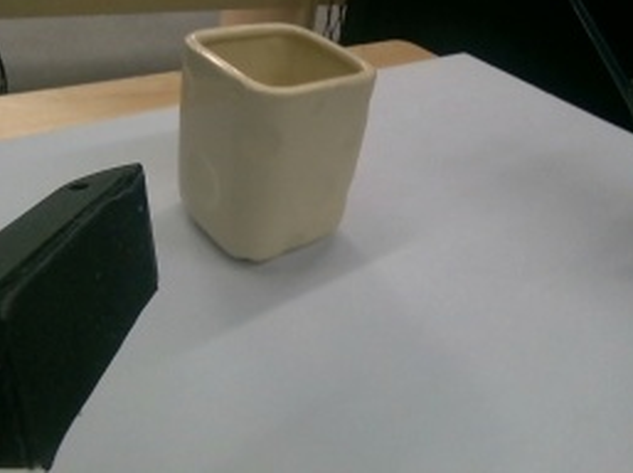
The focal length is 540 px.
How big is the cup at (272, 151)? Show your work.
Physical size: about 13.8 cm
Edges: (265, 261), (282, 22)
Size in the image = sqrt((282 - 265)^2 + (261 - 22)^2) = 240 px
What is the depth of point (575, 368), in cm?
28.3
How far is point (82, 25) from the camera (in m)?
2.271
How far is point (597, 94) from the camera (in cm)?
114.6
